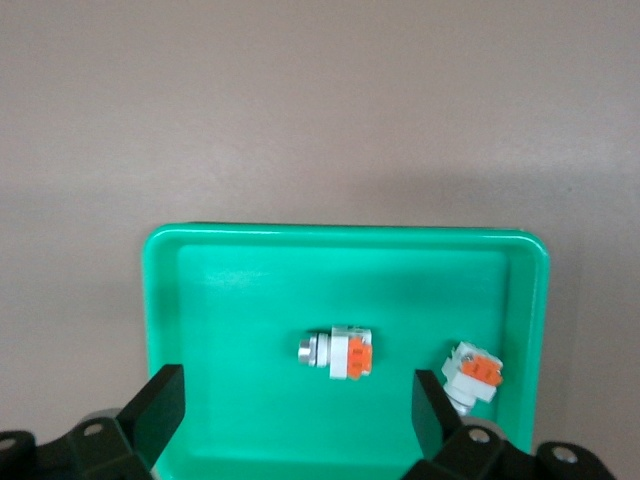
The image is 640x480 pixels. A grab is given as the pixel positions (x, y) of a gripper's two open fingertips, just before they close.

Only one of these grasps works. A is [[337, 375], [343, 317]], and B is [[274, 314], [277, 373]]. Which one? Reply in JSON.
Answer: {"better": "A", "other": "misses"}

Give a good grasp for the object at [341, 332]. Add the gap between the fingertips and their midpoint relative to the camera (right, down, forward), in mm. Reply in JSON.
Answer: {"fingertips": [[337, 387], [338, 304]], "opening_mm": 79, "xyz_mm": [13, 91, 346]}

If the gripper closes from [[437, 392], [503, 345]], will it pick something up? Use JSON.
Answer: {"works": true}

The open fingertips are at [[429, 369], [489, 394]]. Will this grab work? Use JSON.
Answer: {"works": true}

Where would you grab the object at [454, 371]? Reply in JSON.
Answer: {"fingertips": [[431, 349], [498, 391]]}

